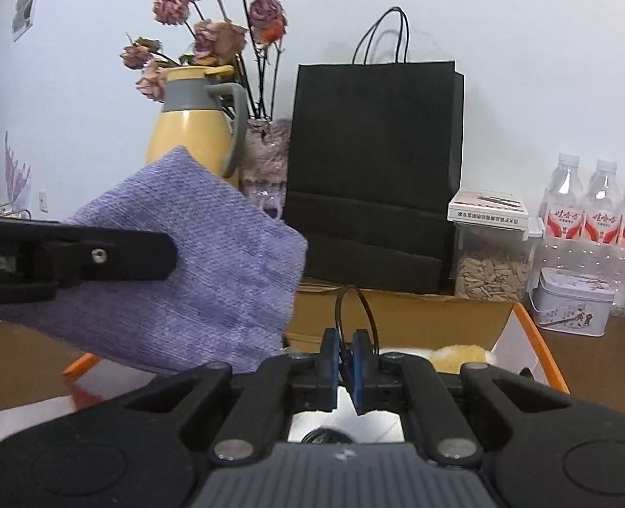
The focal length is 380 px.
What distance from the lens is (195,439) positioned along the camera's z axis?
6.5 centimetres

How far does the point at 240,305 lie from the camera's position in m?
0.180

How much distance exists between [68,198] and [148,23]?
0.726m

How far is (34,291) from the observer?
0.306ft

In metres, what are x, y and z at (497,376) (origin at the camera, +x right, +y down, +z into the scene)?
(0.044, 0.030, 0.081)

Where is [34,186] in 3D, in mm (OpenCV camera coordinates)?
(-1269, -292, 1369)

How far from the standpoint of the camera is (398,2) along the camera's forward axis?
521 mm

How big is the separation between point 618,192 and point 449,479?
0.573 metres

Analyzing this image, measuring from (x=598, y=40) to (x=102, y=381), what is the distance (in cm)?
72.3

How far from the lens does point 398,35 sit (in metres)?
0.538

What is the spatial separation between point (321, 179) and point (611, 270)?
45.6 cm

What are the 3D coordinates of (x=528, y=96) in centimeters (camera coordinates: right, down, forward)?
(31.8, -23.7, 46.8)

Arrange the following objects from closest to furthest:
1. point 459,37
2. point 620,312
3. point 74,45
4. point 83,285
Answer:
point 83,285, point 620,312, point 459,37, point 74,45

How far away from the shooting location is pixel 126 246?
0.128 m

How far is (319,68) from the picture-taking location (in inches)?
20.57

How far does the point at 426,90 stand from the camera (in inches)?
17.42

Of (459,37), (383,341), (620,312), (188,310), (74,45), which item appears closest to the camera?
(188,310)

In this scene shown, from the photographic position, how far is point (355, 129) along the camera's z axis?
0.512 m

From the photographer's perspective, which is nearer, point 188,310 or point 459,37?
point 188,310

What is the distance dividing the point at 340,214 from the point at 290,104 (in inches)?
10.33

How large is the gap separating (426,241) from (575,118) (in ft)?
0.991

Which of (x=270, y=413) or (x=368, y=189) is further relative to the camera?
(x=368, y=189)

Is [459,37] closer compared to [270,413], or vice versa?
[270,413]
